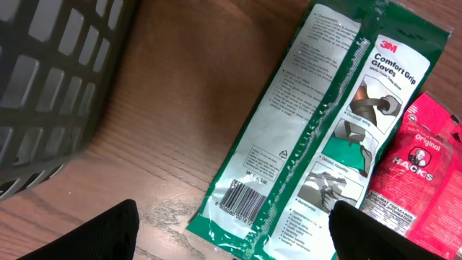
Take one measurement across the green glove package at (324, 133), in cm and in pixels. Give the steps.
True span ≈ 12.6 cm
Edges: (260, 99), (376, 162)
Span in the image = √((376 - 260)² + (162 - 99)²) = 132 px
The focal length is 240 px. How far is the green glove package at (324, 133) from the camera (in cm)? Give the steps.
Depth = focal length × true span / span in the image = 240 × 12.6 / 132 = 22.9 cm
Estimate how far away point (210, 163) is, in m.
0.234
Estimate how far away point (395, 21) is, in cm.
22.8
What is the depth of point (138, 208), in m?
0.231
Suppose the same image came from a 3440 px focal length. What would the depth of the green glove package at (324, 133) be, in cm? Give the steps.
Depth = focal length × true span / span in the image = 3440 × 12.6 / 132 = 328.4 cm
